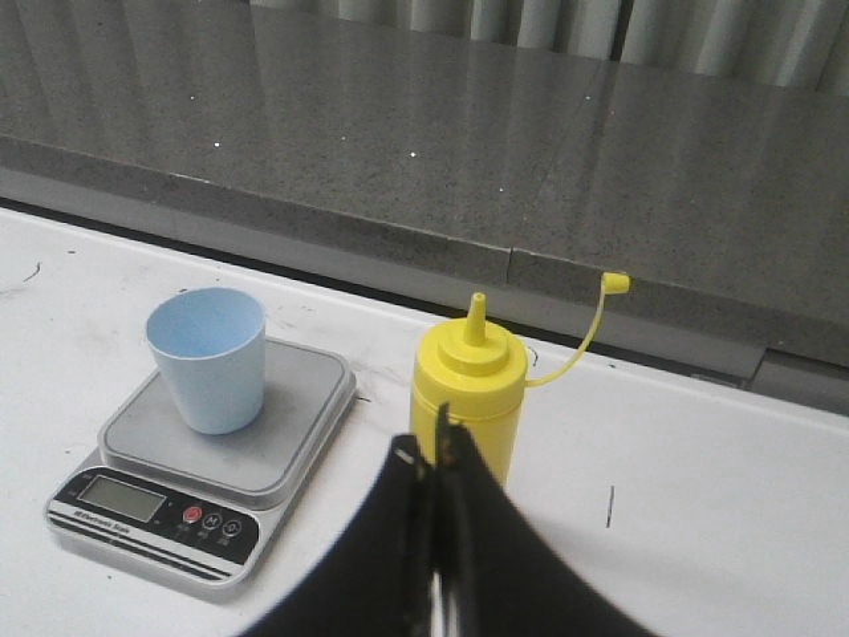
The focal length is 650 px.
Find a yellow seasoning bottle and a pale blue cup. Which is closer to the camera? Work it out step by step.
Yellow seasoning bottle: at (470, 368), depth: about 34.3 cm
Pale blue cup: at (204, 332), depth: about 45.2 cm
Comparison: 34.3 < 45.2
Closer: yellow seasoning bottle
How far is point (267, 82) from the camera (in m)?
0.87
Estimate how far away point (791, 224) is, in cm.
63.2
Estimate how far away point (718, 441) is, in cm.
53.0
